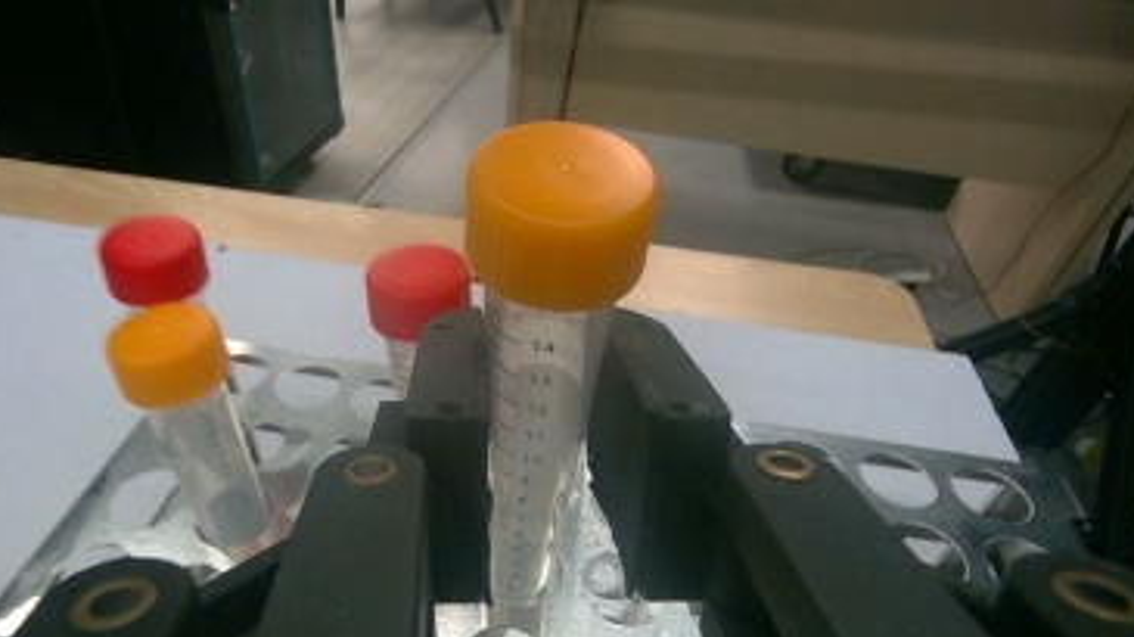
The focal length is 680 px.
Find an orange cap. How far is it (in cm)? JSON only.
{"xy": [560, 178], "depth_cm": 6.3}
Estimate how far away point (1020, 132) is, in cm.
121.2
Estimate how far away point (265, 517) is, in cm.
16.1
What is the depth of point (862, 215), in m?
1.828
